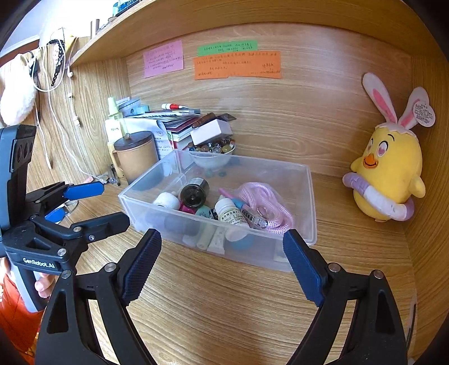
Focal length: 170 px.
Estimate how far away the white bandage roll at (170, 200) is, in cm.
26.2
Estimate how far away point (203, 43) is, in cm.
30.5
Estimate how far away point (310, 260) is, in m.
0.075
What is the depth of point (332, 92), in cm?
26.1
